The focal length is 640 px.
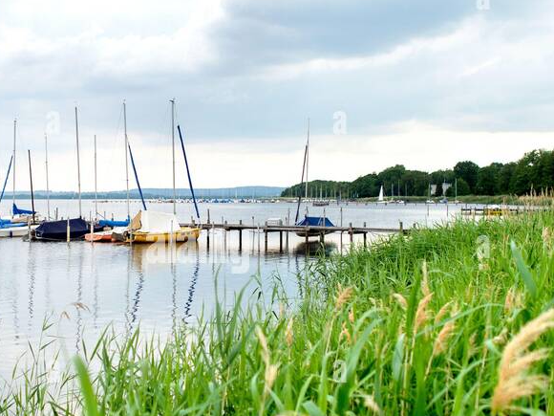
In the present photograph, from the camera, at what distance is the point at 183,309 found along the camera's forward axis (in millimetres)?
22998

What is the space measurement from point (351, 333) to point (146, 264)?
37568 mm

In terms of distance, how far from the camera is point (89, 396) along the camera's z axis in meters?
1.61

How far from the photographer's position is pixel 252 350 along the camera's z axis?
465 centimetres

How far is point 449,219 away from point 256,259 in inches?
805

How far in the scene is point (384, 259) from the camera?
1676cm

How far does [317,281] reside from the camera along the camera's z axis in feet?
46.7

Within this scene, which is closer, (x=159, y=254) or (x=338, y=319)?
(x=338, y=319)

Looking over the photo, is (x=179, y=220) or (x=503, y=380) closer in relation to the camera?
(x=503, y=380)

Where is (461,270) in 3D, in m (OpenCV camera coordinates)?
(2.58, 0.91, 9.43)

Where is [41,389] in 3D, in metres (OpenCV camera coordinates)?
(-2.77, 2.13, 7.10)

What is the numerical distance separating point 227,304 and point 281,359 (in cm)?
1385

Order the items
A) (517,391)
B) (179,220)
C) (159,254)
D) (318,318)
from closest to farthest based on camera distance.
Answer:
1. (517,391)
2. (318,318)
3. (159,254)
4. (179,220)

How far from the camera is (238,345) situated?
438 centimetres

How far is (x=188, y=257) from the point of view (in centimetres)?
4824

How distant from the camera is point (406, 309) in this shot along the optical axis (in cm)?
415

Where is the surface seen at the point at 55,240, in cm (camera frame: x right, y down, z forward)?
(-2063, 298, 5794)

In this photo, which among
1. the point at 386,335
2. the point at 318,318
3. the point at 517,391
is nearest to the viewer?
the point at 517,391

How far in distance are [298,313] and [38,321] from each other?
13372mm

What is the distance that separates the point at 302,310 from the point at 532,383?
5210 millimetres

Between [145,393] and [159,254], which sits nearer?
[145,393]

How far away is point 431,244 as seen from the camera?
1798cm

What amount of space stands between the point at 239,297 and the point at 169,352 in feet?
6.44
